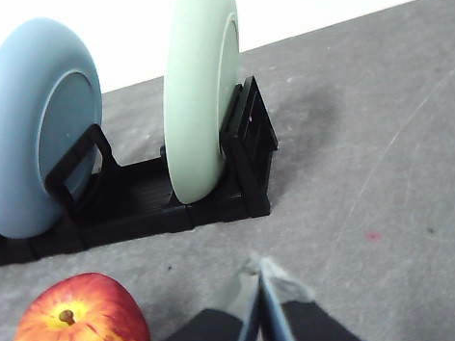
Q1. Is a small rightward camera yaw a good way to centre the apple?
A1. No.

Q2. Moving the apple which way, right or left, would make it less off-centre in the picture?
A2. Right.

